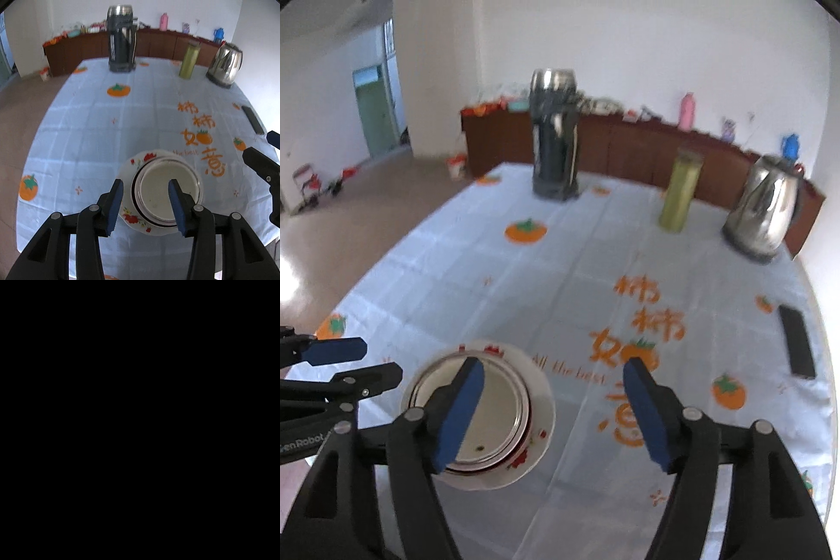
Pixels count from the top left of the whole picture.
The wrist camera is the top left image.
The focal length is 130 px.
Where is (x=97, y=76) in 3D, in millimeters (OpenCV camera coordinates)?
(-201, -301, 550)

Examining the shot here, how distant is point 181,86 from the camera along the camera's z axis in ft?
1.70

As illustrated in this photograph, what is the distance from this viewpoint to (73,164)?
1.023 ft

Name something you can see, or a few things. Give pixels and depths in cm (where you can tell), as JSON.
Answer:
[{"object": "desk", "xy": [92, 133], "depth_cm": 36.6}, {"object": "floral plate", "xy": [131, 215], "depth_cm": 21.8}, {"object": "bowls", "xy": [168, 195]}]

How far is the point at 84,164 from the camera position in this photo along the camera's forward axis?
31.3 centimetres

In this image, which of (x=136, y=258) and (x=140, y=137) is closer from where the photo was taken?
(x=136, y=258)

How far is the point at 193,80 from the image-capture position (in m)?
0.57

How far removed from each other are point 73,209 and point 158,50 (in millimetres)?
2349

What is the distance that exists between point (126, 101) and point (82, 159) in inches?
9.58

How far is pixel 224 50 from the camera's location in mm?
429

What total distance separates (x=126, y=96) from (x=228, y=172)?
1.382ft

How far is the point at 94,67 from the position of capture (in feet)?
1.99

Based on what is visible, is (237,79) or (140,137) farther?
(237,79)

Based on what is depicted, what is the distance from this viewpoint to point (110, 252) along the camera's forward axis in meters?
0.20

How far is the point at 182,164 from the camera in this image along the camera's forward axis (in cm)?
22.2

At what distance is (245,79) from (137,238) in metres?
2.57

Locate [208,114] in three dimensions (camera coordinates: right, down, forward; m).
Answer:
(0.250, -0.097, 0.432)

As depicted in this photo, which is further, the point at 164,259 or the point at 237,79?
the point at 237,79
